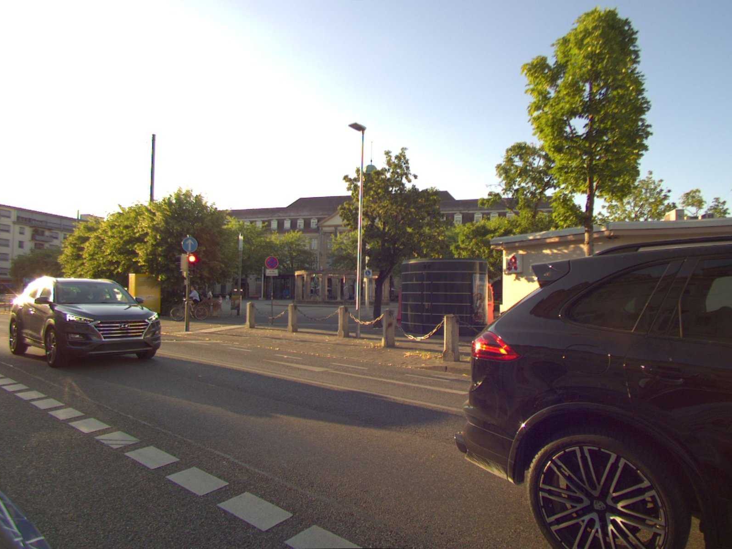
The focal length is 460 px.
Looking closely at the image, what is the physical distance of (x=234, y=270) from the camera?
92.8ft

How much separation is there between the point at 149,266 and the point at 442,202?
1705 cm

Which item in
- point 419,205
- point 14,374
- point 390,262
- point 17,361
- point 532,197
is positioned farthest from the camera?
point 532,197

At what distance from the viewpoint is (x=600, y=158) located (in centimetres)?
904

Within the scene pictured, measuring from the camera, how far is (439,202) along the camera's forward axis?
21.7 metres

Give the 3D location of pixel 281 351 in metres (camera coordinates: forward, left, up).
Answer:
(12.88, 2.40, -2.12)

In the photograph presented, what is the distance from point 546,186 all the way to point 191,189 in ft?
68.0

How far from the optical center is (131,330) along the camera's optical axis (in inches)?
347

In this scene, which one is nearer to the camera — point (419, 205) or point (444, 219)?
point (419, 205)

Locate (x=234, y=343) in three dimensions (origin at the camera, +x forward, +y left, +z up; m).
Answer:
(14.65, 4.23, -2.17)

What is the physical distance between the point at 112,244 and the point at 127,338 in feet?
84.5

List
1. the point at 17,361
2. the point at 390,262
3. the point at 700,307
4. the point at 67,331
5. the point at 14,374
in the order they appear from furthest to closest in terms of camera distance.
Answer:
the point at 390,262 > the point at 17,361 > the point at 67,331 > the point at 14,374 > the point at 700,307

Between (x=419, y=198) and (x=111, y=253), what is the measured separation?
2156cm

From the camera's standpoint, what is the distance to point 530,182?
81.6 feet

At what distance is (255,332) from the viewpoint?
17.8 m

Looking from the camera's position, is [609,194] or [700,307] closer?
[700,307]

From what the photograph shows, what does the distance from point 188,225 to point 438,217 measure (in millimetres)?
14025

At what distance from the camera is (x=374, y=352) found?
12.3m

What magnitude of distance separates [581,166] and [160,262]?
2203cm

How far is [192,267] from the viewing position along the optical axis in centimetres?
1817

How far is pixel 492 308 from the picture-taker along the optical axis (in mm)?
3126

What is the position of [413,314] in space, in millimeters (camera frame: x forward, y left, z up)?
(16723, -1739, -1431)
